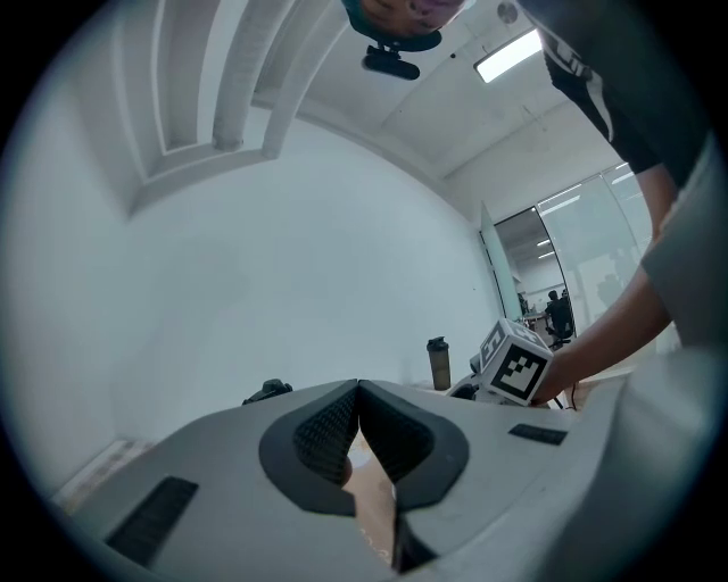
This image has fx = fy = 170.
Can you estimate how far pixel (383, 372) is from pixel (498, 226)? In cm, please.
310.9 cm
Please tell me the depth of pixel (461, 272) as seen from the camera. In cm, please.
149.9 cm
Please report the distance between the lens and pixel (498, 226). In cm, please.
238.4 cm
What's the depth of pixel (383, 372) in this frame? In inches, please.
28.3 in
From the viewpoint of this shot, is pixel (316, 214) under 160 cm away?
yes
